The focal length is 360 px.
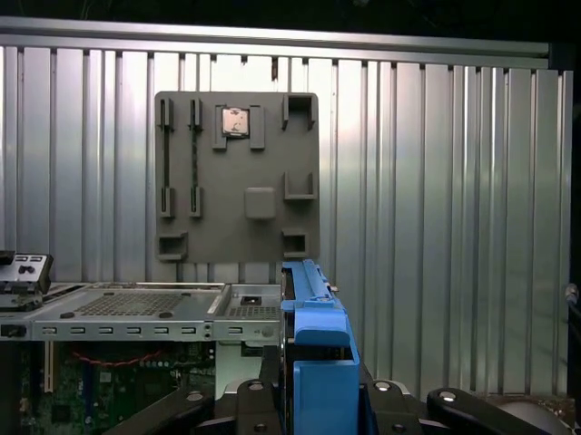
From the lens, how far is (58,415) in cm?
43.2

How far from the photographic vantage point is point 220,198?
453mm

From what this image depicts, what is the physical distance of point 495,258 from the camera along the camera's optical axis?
48.8cm

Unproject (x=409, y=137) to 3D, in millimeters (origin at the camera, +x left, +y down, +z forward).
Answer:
(-159, -114, 479)

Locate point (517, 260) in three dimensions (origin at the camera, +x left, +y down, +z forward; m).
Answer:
(-0.313, 0.053, 0.490)

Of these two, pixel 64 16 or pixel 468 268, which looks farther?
pixel 64 16

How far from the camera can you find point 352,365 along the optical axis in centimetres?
11.3

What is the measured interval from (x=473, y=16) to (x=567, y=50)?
1.051 m

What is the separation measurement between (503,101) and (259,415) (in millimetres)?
542

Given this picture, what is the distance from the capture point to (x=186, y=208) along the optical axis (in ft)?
1.472

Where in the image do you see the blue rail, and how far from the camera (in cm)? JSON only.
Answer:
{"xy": [325, 391], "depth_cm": 11.3}

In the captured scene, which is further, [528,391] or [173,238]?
[528,391]

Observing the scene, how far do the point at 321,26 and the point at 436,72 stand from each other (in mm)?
963

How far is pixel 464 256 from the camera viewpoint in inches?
19.07

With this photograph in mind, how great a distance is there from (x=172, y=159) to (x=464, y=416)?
423 mm

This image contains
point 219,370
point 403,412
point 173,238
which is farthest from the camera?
point 173,238

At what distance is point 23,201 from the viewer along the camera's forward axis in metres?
0.443

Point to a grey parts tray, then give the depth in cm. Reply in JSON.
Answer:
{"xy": [237, 178], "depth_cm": 45.4}

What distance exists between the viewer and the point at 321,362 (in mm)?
115
